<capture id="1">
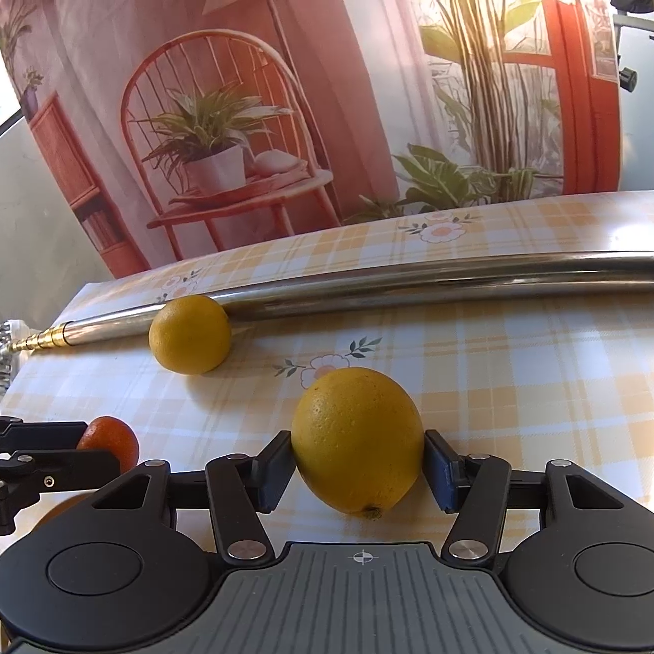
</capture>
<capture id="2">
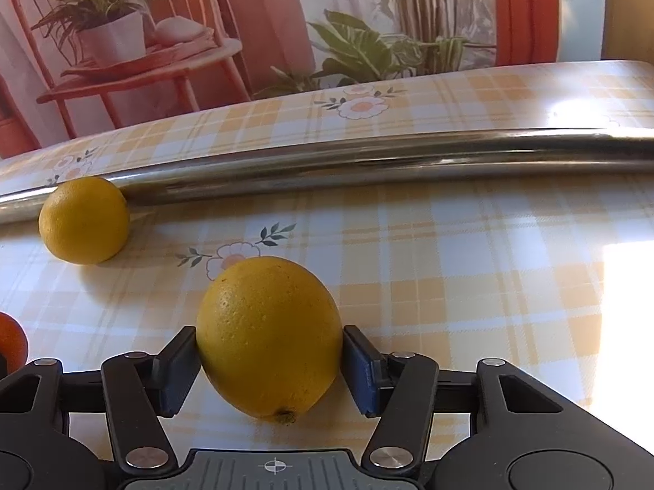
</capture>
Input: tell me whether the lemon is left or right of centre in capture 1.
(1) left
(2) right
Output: 1
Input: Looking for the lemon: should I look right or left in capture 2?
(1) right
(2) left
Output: 2
